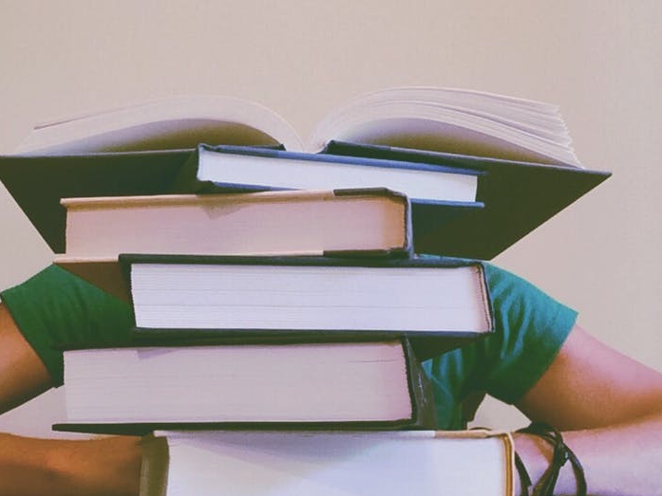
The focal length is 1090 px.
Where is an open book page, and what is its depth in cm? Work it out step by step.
Pixel: (163, 126)
Endpoints: (17, 147), (284, 119)
Size in the image = √((284 − 17)² + (147 − 119)²) = 268 px
True size ≈ 12.9 cm
Distance from the camera = focal length × true size / size in the image = 1090 × 12.9 / 268 = 52.5 cm
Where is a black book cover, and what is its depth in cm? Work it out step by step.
Pixel: (495, 198)
Endpoints: (327, 151), (607, 177)
Size in the image = √((607 − 327)² + (177 − 151)²) = 281 px
True size ≈ 14.6 cm
Distance from the camera = focal length × true size / size in the image = 1090 × 14.6 / 281 = 56.6 cm
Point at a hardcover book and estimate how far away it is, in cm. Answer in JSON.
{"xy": [379, 134], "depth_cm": 54.4}
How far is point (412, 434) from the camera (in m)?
0.510
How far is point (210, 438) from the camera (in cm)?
50.3
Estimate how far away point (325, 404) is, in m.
0.507
